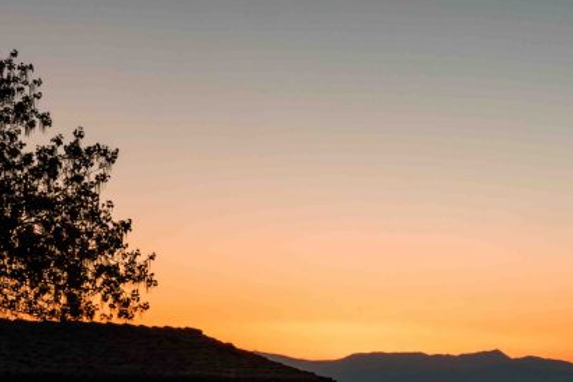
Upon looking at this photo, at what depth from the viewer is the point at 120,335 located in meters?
20.8

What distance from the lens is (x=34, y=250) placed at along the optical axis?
25.3m

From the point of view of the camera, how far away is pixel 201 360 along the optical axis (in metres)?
20.1

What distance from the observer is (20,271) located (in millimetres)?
25239

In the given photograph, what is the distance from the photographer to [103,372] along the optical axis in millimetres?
16488

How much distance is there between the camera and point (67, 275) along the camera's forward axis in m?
25.6

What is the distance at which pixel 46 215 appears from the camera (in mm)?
25625
